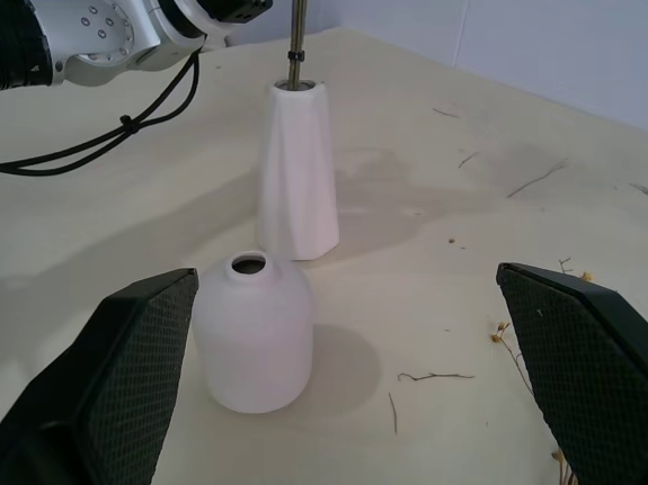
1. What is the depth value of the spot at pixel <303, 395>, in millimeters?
approximately 287 millimeters
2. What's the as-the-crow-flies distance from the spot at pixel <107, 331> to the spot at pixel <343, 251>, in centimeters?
approximately 34.3 centimeters
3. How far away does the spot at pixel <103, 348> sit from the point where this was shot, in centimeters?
approximately 6.4 centimeters
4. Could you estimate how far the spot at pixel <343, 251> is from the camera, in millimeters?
approximately 406 millimeters
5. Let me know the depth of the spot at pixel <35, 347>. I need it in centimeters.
approximately 31.1 centimeters
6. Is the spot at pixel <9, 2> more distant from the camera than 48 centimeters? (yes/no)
no
